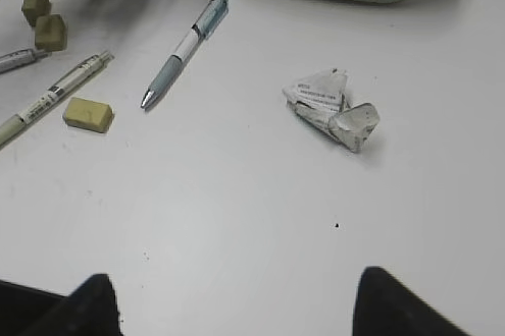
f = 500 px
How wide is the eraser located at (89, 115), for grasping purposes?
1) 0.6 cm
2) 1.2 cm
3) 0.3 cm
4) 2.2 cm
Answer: 4)
